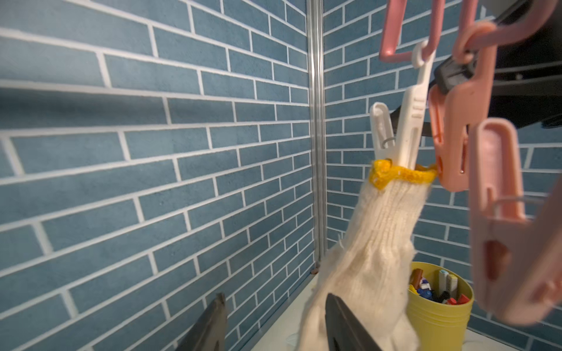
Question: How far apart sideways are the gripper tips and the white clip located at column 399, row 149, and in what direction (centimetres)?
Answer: right by 9.1

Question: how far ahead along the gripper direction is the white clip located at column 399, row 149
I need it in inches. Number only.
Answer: 3.1

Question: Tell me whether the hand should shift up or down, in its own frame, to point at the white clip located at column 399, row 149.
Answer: up

